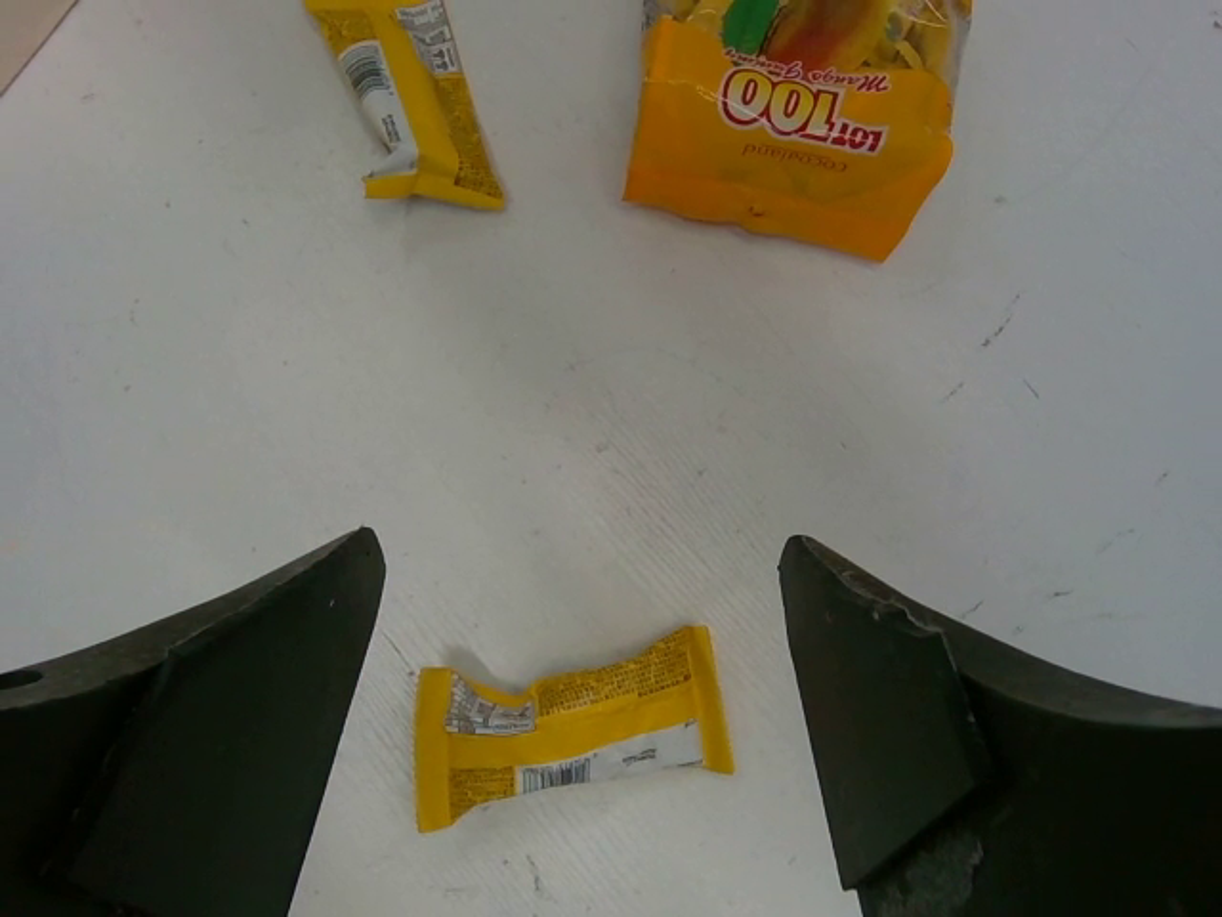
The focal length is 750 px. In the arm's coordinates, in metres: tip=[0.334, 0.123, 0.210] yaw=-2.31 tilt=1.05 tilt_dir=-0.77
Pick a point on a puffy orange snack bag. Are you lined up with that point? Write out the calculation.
Puffy orange snack bag: at (795, 115)
Going straight down, the gripper lands at: (571, 575)
Offset right in the image ≈ 0.084 m
Offset up in the image ≈ 0.179 m
Image right, in the arm's axes = (cos(yaw), sin(yaw)) = (cos(-2.31), sin(-2.31)) = (-0.674, -0.739)
Image up, in the arm's axes = (-sin(yaw), cos(yaw)) = (0.739, -0.674)
Move = offset right × image right + offset up × image up = 0.084 × (-0.674, -0.739) + 0.179 × (0.739, -0.674) = (0.076, -0.183) m
Target = tip + move = (0.334, 0.123) + (0.076, -0.183) = (0.410, -0.060) m
Length of the move = √(0.076² + (-0.183)²) = 0.198 m
Lined up (within 0.02 m)? 0.198 ≥ 0.02, so no
